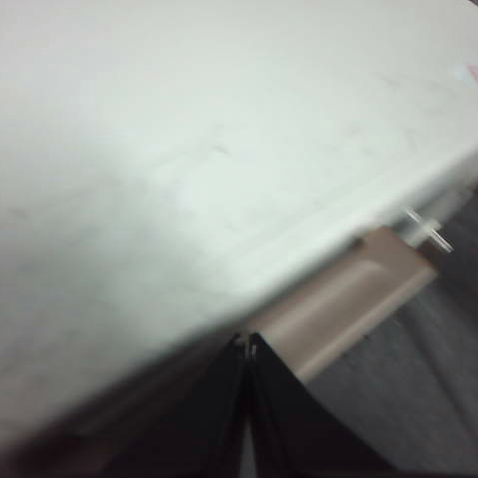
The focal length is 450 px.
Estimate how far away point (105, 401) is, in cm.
10.9
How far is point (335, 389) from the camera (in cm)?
32.9
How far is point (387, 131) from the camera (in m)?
0.172
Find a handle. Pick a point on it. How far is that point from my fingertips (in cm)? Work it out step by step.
Where the fingertips would meet: at (247, 330), depth ~ 13.3 cm
Handle: at (346, 303), depth ~ 14.5 cm
Forward = object depth - fingertip depth = 14.5 - 13.3 = 1.2 cm
Right of the fingertips ~ 3.2 cm
Down from the fingertips ~ -0.6 cm
Distance = sqrt(forward**2 + right**2 + down**2) = sqrt(1.2**2 + 3.2**2 + (-0.6)**2) = 3.5 cm
